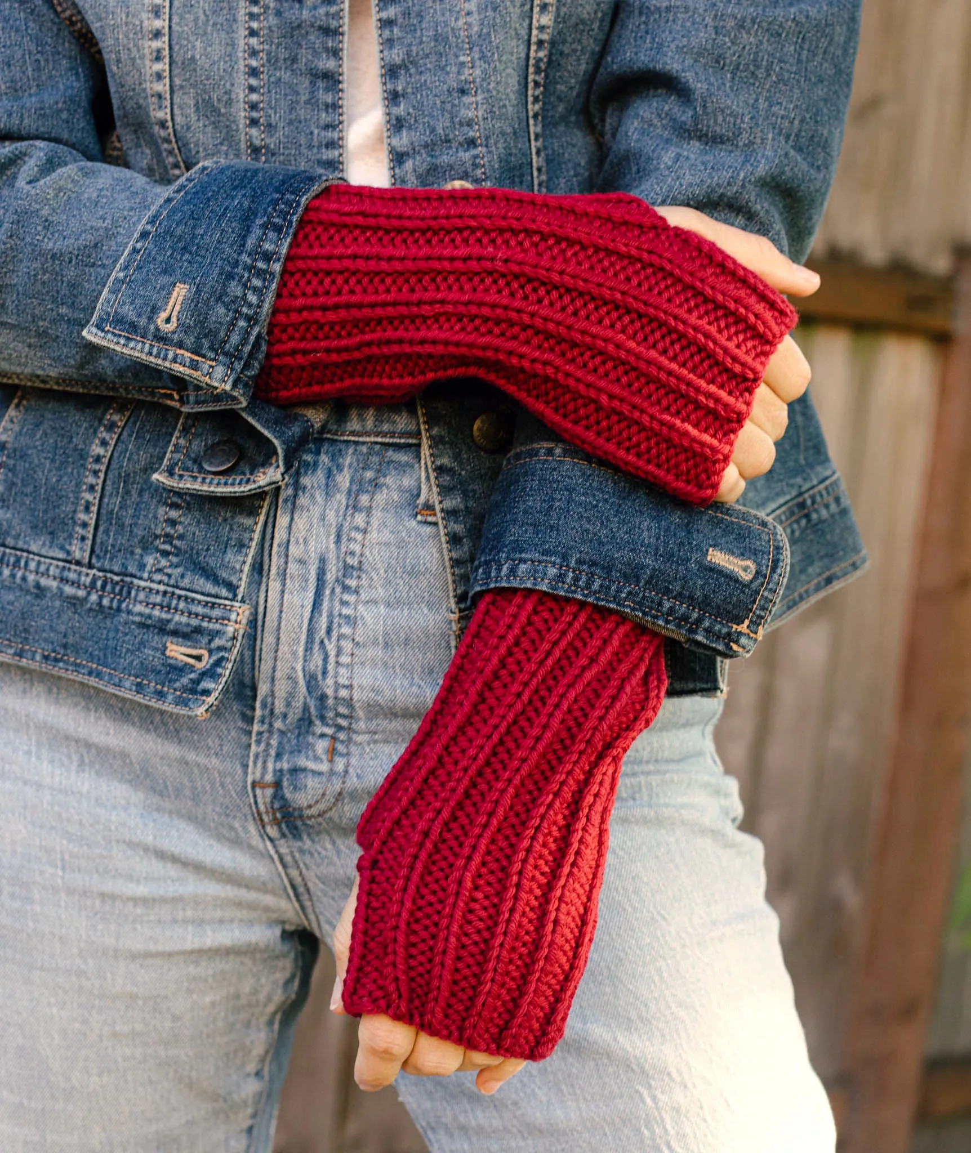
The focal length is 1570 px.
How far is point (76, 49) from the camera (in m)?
0.723
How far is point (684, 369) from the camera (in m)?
0.619
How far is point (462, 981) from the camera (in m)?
0.597
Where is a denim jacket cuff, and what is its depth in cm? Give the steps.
Location: (632, 549)
Edges: (489, 503), (778, 595)
Apparent size = sqrt((778 - 489)^2 + (595 - 503)^2) = 303 px
True size: about 12.2 cm
Depth = focal length * true size / apparent size = 1570 * 12.2 / 303 = 63.2 cm
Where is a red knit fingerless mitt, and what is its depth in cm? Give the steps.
Location: (528, 318)
Edges: (284, 272), (764, 365)
Apparent size = sqrt((764 - 284)^2 + (365 - 272)^2) = 489 px
True size: about 19.6 cm
Depth = focal length * true size / apparent size = 1570 * 19.6 / 489 = 62.9 cm
